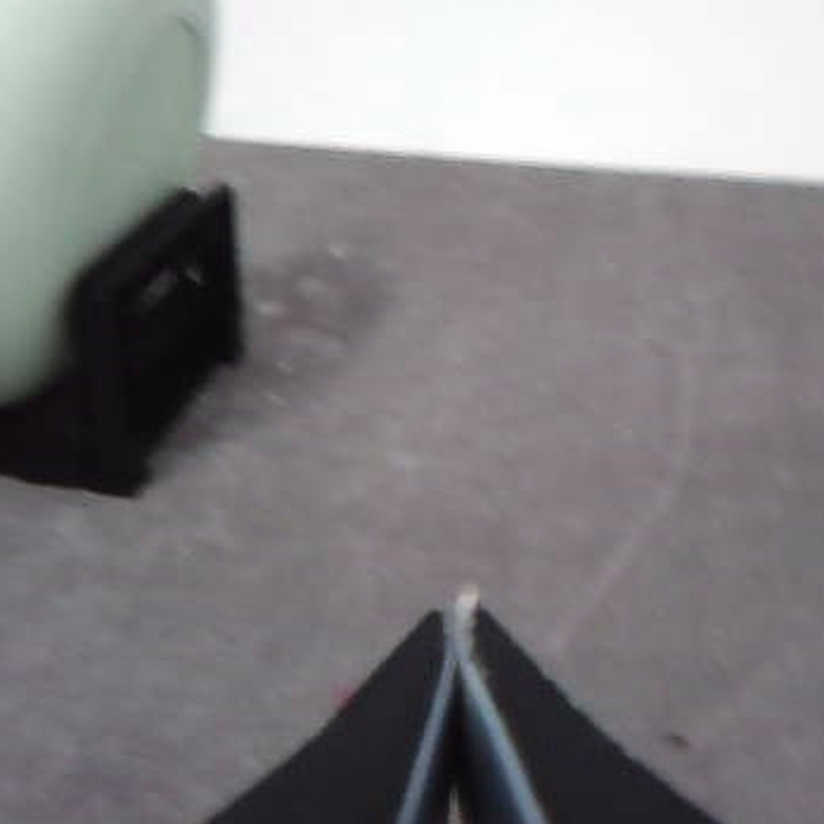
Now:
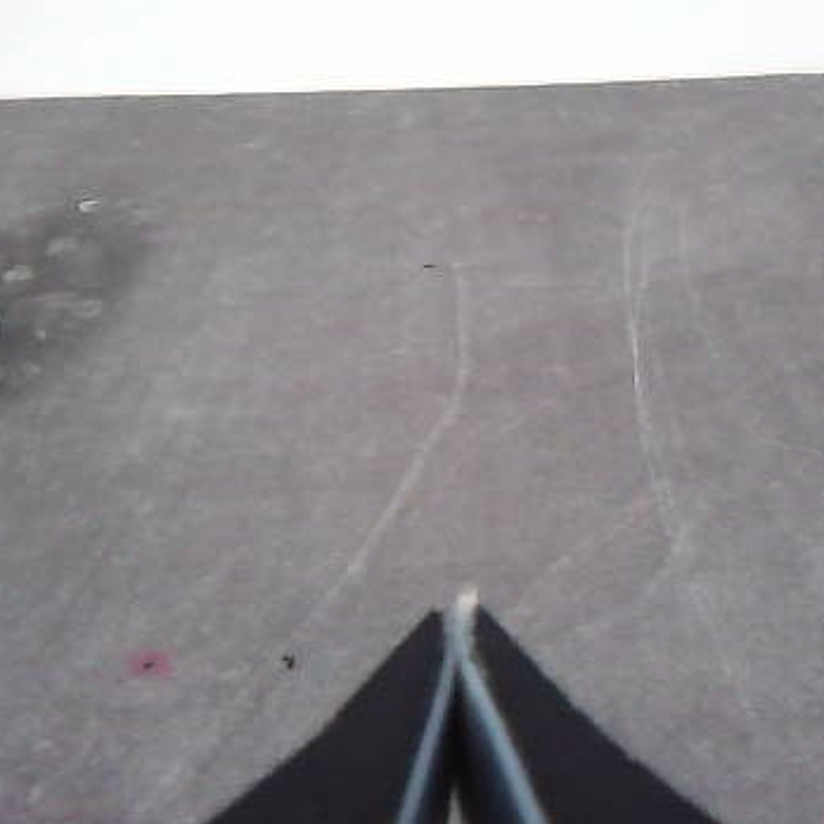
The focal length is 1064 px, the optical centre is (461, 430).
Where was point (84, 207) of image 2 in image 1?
[333, 252]
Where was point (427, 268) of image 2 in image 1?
[653, 351]
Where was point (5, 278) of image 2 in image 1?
[258, 310]
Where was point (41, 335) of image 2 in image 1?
[285, 368]
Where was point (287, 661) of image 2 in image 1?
hidden
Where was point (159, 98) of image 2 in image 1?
[411, 157]
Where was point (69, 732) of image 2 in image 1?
[274, 754]
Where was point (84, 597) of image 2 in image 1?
[299, 625]
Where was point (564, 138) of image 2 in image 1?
[804, 236]
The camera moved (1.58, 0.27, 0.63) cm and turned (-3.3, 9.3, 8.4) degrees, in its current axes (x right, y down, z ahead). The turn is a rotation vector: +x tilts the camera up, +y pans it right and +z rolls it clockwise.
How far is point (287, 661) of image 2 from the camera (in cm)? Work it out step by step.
In image 1: hidden, so can't triangulate
Depth ≈ 28.9 cm
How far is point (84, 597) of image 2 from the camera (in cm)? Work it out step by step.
In image 1: (299, 625)
Lens distortion: small
With the camera's turn undone = (299, 625) rotated by (3.3, -9.3, -8.4) degrees = (146, 603)
Shift in x = 146 - 84 = 62 px
Pixels from centre = 146 - 461 = -315 px
Depth = (focal length · move right - pixels from centre · move ahead) / shift = (1064 · 1.58 - (-315) · 0.63) / 62 = (1681.12 - (-198.45)) / 62 = 1879.57 / 62 = 30.3 cm
